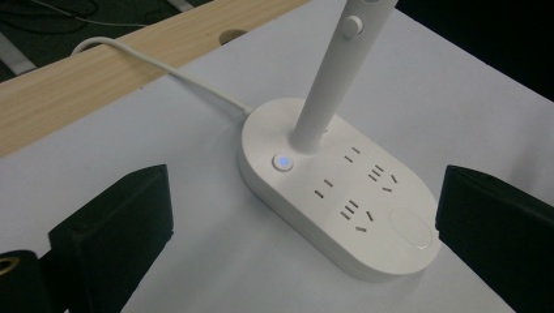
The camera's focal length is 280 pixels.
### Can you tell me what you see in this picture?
A white power strip with an upright post and a lit blue button sits on a white surface beside a strip of light wood, with the two dark jaws of my gripper in the foreground.

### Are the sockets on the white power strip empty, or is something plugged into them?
The sockets are empty.

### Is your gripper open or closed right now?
Wide open.

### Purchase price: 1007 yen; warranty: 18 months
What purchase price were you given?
1007 yen

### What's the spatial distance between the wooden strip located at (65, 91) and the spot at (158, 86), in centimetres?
~9.1 cm

